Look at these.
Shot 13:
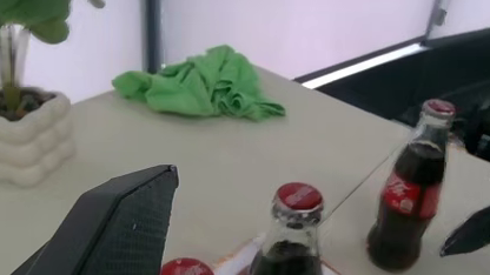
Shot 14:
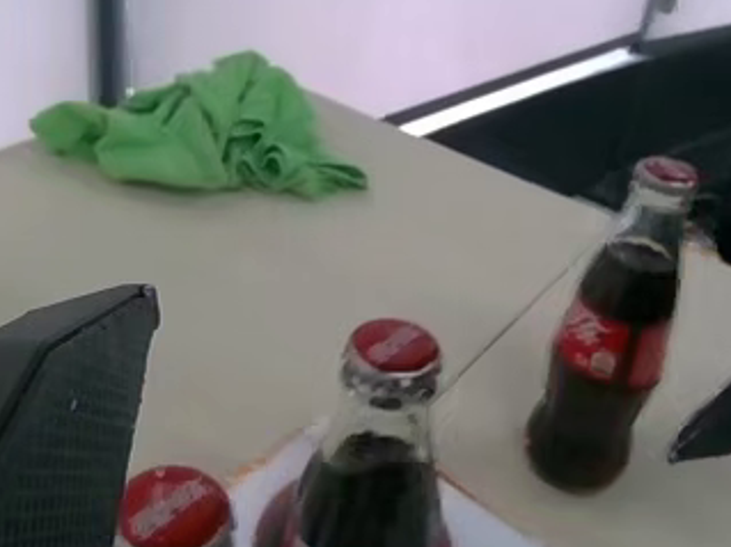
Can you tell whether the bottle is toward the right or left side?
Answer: right
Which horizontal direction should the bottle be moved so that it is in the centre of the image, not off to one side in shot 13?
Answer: left
